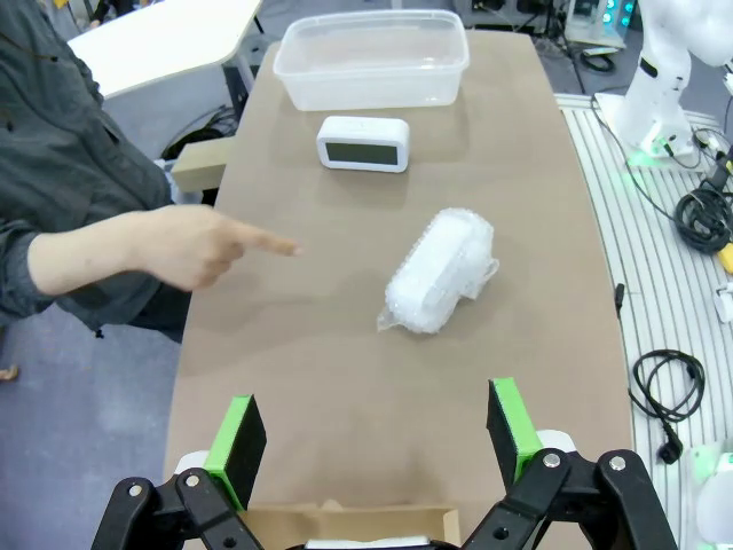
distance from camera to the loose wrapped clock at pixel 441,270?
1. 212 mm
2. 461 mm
2. 461 mm
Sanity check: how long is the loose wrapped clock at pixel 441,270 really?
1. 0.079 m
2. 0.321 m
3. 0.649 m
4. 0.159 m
4. 0.159 m
